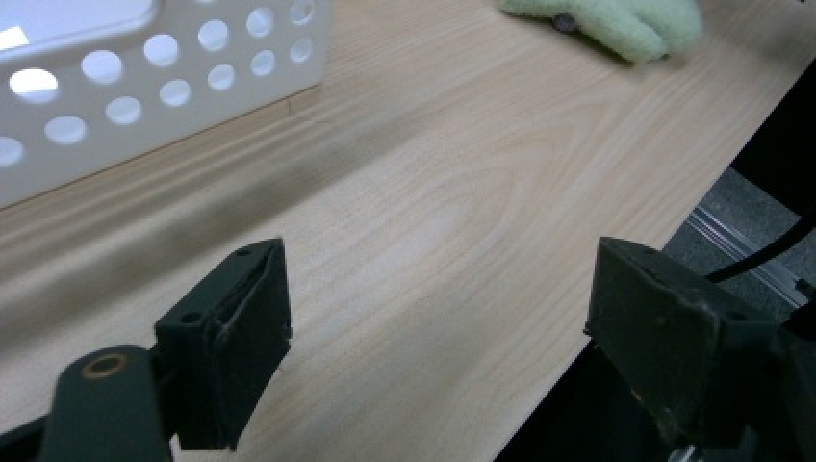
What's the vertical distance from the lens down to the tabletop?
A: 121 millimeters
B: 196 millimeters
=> A
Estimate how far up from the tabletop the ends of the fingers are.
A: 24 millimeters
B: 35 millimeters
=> A
